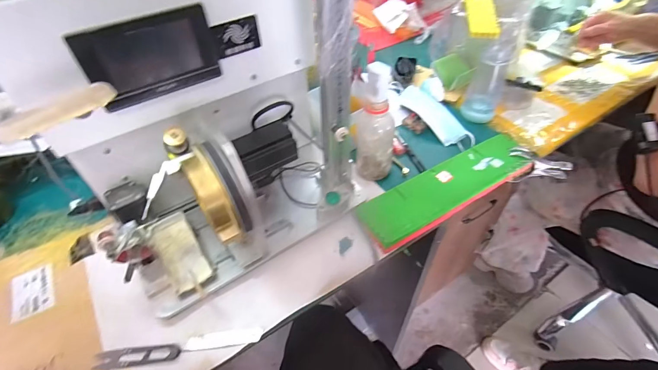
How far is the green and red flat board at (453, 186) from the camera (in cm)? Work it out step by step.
Edge pixels: (364, 228), (517, 144)
Actual size: about 28.9 cm
Size in the image = sqrt((517 - 364)^2 + (228 - 144)^2) = 175 px
Focal length: about 340 px
Distance = focal length * actual size / size in the image = 340 * 28.9 / 175 = 56.1 cm
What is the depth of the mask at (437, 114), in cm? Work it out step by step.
Edge pixels: (408, 86), (471, 146)
Actual size: about 17.8 cm
Size in the image = sqrt((471 - 408)^2 + (146 - 86)^2) = 87 px
Distance = focal length * actual size / size in the image = 340 * 17.8 / 87 = 69.6 cm
